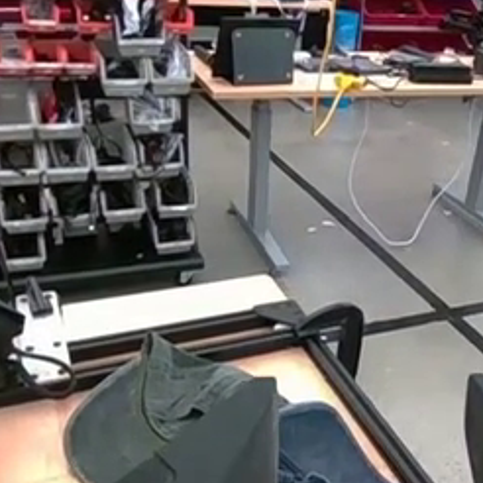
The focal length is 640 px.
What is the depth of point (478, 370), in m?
2.283
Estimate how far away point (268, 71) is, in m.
2.418
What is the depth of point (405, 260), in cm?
299.3
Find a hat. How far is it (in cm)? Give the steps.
Location: (158, 395)
Endpoints: (69, 462), (199, 357)
Size in pixels = √((199 − 69)² + (462 − 357)²) = 167 px
Real size ≈ 18.8 cm
Distance = focal length × real size ÷ size in pixels = 640 × 18.8 ÷ 167 = 72.0 cm
